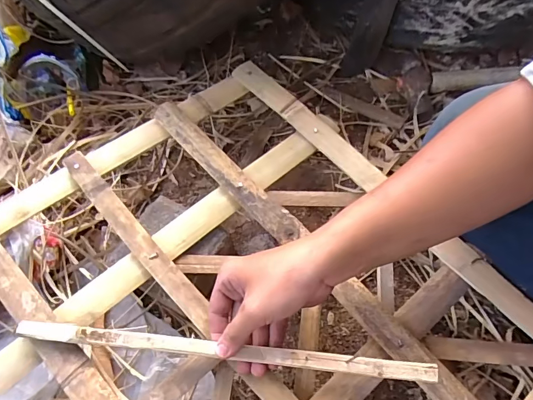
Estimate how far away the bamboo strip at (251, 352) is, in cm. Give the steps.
Edges: (17, 328), (437, 374)
True size ~ 35.7 cm
Size in pixels = sqrt((437 - 17)**2 + (374 - 328)**2) = 423 px
Focal length ~ 390 px
Depth = focal length * true size / size in pixels = 390 * 35.7 / 423 = 32.9 cm
